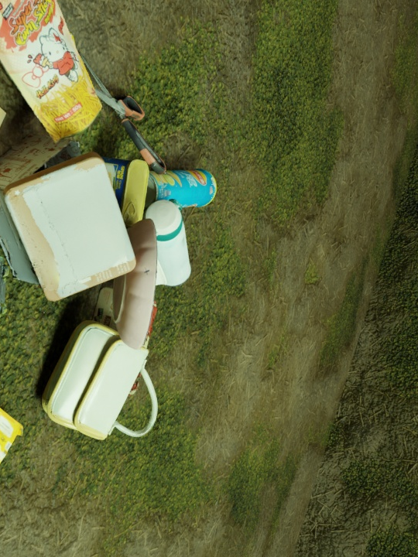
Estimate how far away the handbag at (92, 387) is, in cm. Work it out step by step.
Edges: (55, 366), (157, 416)
Actual size parallel to the image plane ≈ 17.5 cm
Apparent size = sqrt((157 - 55)^2 + (416 - 366)^2) = 114 px
Focal length ≈ 710 px
Distance = focal length * actual size / apparent size = 710 * 17.5 / 114 = 109.0 cm
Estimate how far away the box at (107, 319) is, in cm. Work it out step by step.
Edges: (153, 305), (129, 396)
Actual size parallel to the image plane ≈ 15.7 cm
Apparent size = sqrt((153 - 129)^2 + (396 - 305)^2) = 94 px
Distance = focal length * actual size / apparent size = 710 * 15.7 / 94 = 118.6 cm
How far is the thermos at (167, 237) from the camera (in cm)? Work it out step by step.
Edges: (161, 200), (175, 286)
Actual size parallel to the image plane ≈ 14.9 cm
Apparent size = sqrt((175 - 161)^2 + (286 - 200)^2) = 87 px
Distance = focal length * actual size / apparent size = 710 * 14.9 / 87 = 121.6 cm
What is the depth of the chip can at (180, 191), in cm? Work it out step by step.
Edges: (148, 189), (216, 187)
Actual size parallel to the image plane ≈ 11.9 cm
Apparent size = sqrt((216 - 148)^2 + (189 - 187)^2) = 68 px
Distance = focal length * actual size / apparent size = 710 * 11.9 / 68 = 124.2 cm
